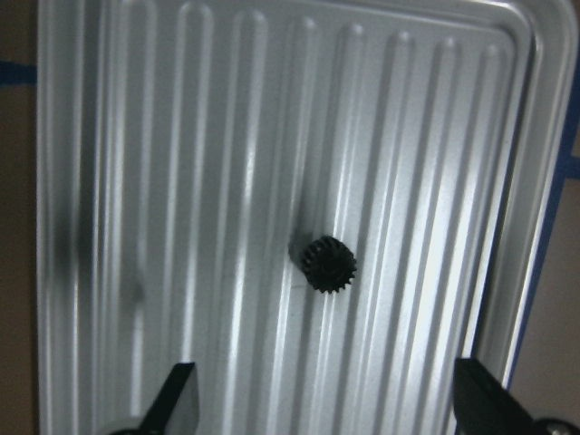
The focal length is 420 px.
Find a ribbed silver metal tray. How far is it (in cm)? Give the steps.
Location: (216, 133)
Edge pixels: (38, 217), (541, 217)
Span in the image = 541 - 38 = 503 px
Real span ≈ 20.5 cm
Distance = focal length · real span / span in the image = 420 · 20.5 / 503 = 17.1 cm
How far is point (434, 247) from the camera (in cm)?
18.8
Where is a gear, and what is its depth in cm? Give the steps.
Location: (327, 262)
Edge pixels: (315, 240), (341, 287)
Span in the image = √((341 - 315)² + (287 - 240)²) = 54 px
Real span ≈ 2.2 cm
Distance = focal length · real span / span in the image = 420 · 2.2 / 54 = 17.1 cm
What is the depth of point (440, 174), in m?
0.181
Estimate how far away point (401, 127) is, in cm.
17.5
